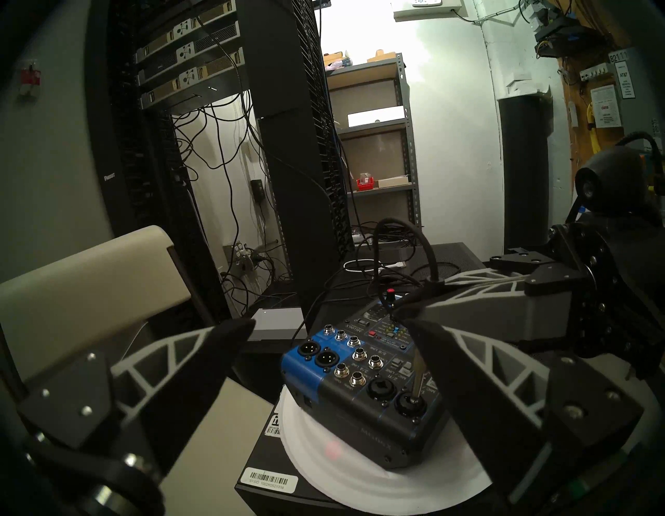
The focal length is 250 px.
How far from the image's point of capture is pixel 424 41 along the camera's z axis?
144.1cm

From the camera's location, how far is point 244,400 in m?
0.56

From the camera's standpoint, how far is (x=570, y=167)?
1099 millimetres

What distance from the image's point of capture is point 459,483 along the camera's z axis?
0.494 feet

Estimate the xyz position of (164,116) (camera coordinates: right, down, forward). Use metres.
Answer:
(-0.651, -0.547, 0.877)

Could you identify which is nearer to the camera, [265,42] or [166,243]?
[265,42]

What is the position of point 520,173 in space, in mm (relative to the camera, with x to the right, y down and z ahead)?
(1151, -503, 1388)

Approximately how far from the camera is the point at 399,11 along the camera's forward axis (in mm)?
1351

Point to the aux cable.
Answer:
(418, 378)

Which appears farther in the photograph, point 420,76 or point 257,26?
point 420,76

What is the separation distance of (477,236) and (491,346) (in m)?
1.99

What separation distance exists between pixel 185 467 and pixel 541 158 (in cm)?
203.5

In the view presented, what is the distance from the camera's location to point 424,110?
5.208 ft

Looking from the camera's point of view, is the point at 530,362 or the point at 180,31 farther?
the point at 180,31

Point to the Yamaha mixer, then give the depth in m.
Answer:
(360, 382), 0.193 m

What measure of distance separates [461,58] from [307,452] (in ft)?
6.92

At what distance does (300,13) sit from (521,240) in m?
1.71

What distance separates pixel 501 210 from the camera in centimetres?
168.7

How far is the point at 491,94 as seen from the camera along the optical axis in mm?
1467
